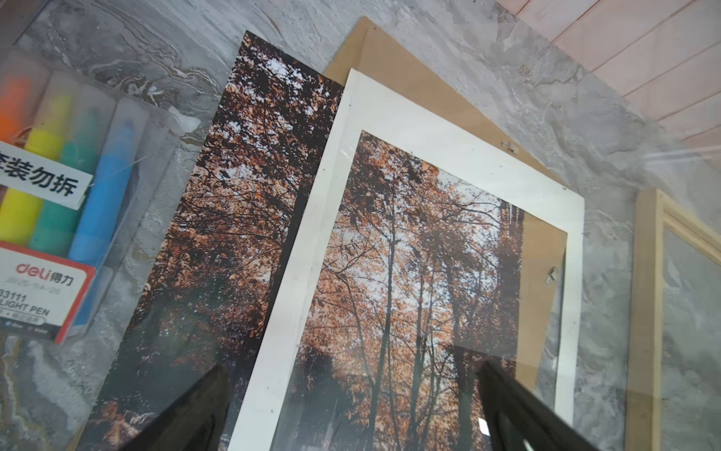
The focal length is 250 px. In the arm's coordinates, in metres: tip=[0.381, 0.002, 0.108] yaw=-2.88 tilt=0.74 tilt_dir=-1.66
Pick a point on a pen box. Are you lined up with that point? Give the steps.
Pen box: at (59, 195)
Spot straight below the gripper: (311, 336)
Gap right in the picture ~ -0.145 m
Gap up in the picture ~ 0.080 m
Picture right, in the arm's axes = (cos(yaw), sin(yaw)) = (cos(-2.88), sin(-2.88)) = (-0.966, -0.259)
Picture up, in the arm's axes = (-sin(yaw), cos(yaw)) = (0.259, -0.966)
Move = gap right * picture right + gap up * picture up = -0.145 * (-0.966, -0.259) + 0.080 * (0.259, -0.966) = (0.161, -0.040) m
Target = tip + move = (0.381, 0.002) + (0.161, -0.040) = (0.542, -0.038) m
Length of the move = sqrt(0.161**2 + (-0.040)**2) = 0.166 m
Lined up (within 0.02 m)? 0.166 >= 0.02, so no
